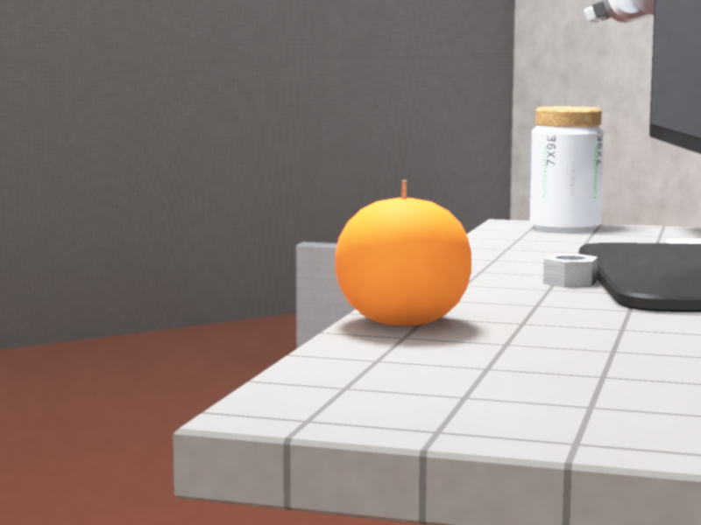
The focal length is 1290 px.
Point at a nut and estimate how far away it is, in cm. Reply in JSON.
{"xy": [570, 270], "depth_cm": 83.6}
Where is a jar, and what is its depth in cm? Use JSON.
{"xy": [567, 170], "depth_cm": 107.7}
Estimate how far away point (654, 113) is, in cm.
108.5
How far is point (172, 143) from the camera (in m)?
4.243
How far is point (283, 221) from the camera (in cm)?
451.5
